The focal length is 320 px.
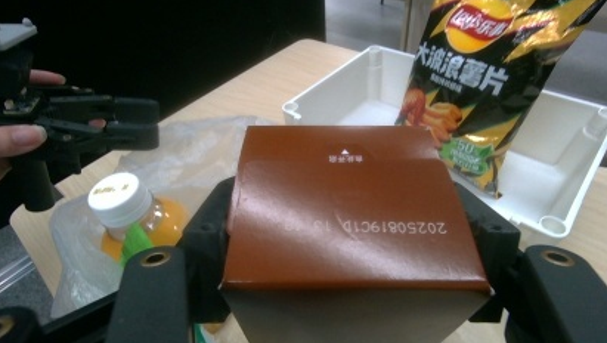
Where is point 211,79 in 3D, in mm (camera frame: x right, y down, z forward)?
(-400, -404, 1410)

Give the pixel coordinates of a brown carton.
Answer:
[349,203]

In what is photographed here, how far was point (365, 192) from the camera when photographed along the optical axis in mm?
78

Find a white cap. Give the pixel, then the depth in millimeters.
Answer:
(120,200), 181 millimeters

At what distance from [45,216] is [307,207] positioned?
47.1cm

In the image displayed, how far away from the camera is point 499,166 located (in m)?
0.343

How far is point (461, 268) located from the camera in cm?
6.4

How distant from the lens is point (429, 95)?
13.82 inches

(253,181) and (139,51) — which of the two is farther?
(139,51)

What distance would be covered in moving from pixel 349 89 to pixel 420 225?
406 millimetres

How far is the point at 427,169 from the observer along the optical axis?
83mm

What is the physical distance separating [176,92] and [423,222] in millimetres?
1388

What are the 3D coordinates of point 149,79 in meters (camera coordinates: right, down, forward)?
(-0.570, -0.343, 1.196)

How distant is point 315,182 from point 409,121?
337 mm

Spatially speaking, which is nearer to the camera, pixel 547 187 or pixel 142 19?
pixel 547 187

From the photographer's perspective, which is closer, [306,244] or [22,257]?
[306,244]

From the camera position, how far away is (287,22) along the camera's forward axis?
4.961ft

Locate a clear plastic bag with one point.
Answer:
(194,145)

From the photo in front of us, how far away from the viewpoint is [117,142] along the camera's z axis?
272 mm

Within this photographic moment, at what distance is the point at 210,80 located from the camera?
140.9cm

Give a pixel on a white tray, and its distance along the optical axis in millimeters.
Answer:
[341,101], 454 millimeters
